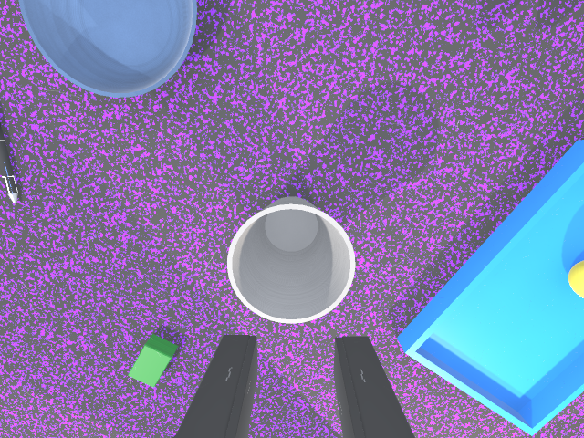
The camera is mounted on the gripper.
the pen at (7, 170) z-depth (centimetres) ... 25.3
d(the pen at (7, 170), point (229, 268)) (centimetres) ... 23.5
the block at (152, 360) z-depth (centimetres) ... 28.6
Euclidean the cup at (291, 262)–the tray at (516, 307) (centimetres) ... 23.3
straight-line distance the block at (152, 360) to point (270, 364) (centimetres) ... 11.8
